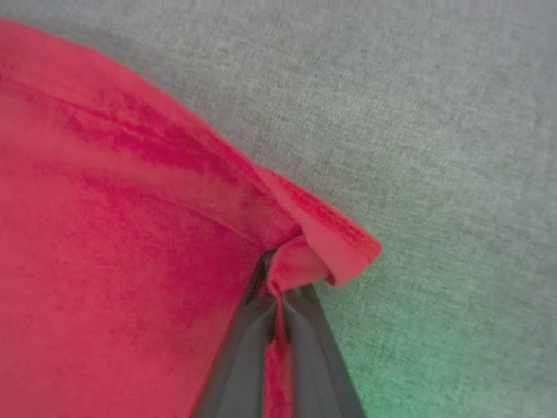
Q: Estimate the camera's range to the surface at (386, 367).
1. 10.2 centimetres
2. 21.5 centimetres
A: 1.
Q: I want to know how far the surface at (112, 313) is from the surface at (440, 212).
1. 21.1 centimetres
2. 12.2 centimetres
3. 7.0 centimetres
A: 2.
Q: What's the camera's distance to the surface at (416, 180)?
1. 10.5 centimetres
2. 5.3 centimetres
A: 1.
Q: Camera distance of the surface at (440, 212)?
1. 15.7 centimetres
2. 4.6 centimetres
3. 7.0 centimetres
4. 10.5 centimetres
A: 4.
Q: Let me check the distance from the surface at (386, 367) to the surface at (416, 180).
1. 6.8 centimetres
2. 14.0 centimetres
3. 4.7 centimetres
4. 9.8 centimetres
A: 1.
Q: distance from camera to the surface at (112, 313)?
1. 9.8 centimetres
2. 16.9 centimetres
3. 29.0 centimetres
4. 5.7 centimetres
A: 1.
